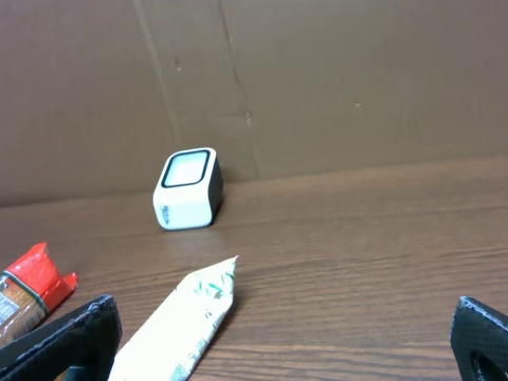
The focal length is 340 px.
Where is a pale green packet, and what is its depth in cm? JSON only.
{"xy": [158, 356], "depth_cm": 27.9}
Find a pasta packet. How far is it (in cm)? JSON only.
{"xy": [13, 302], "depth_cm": 36.6}
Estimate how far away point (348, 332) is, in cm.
30.6
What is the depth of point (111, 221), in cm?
60.7
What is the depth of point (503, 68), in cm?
50.9
